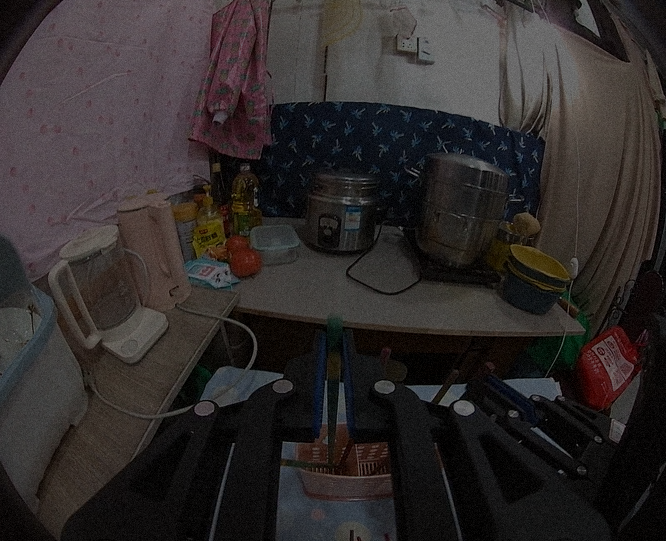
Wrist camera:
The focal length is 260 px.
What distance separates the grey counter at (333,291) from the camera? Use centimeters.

65.6 cm

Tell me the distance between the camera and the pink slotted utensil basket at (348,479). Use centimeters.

18.2 cm

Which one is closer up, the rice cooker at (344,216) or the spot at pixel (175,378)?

the spot at pixel (175,378)

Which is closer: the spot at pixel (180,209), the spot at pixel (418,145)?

the spot at pixel (180,209)

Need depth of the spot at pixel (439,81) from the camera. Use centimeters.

81.5 cm

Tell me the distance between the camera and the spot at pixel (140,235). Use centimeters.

39.2 cm

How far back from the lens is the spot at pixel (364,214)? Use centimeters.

77.4 cm

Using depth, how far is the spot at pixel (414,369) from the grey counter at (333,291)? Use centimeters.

66.7 cm

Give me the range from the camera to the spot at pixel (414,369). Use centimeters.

105.0 cm

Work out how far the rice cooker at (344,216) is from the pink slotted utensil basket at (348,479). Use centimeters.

67.6 cm

